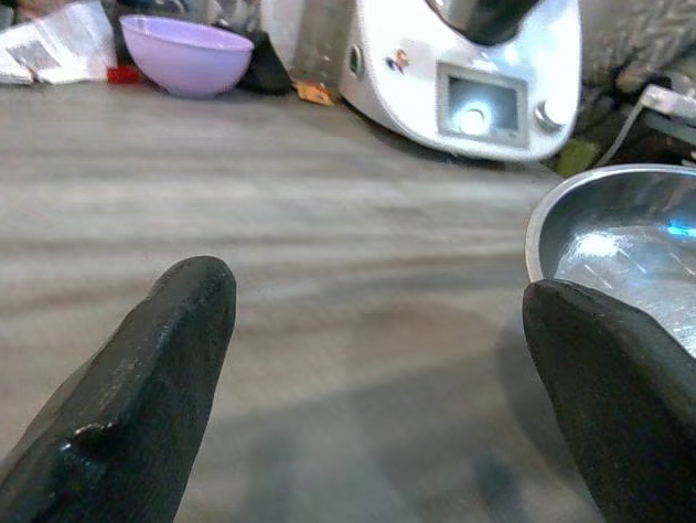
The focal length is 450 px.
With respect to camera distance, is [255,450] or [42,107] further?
[42,107]

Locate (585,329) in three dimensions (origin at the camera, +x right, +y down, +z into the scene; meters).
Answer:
(0.042, 0.012, 0.078)

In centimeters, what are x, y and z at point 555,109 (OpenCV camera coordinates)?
(24.5, -17.9, 52.3)

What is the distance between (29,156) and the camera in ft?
1.04

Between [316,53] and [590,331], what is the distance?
65.0 centimetres

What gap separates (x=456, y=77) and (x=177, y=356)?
502 mm

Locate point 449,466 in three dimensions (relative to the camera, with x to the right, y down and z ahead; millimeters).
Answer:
(40, 81, 177)

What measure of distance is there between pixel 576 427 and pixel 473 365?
0.15 metres

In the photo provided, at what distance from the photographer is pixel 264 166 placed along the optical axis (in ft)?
1.27

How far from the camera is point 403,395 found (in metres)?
0.20

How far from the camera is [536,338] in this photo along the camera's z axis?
9.6 cm

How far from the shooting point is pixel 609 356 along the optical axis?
0.07 metres

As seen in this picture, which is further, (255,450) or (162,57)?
(162,57)

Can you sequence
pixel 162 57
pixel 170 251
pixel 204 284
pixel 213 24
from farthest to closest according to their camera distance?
pixel 213 24, pixel 162 57, pixel 170 251, pixel 204 284

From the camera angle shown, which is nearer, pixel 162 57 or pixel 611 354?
pixel 611 354

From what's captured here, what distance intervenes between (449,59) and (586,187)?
1.166ft

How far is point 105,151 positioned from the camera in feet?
1.14

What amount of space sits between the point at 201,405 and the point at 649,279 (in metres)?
0.20

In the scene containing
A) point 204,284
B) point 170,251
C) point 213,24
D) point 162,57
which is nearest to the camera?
point 204,284

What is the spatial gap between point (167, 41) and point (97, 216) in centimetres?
26.3

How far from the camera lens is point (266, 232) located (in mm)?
295

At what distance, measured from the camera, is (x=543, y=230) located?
0.18m

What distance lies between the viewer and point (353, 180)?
403 mm
